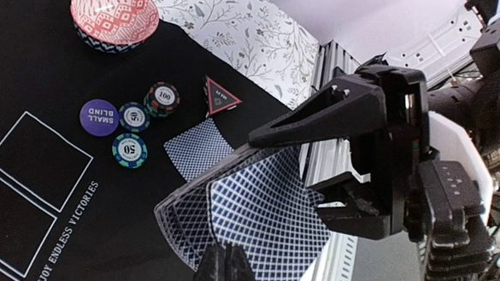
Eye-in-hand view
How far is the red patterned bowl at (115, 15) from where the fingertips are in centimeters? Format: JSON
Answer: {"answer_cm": 37.5}
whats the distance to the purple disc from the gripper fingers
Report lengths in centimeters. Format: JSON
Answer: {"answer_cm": 26.9}
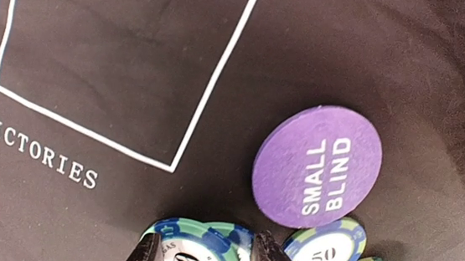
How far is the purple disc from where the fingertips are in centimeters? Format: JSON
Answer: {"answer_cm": 4.8}
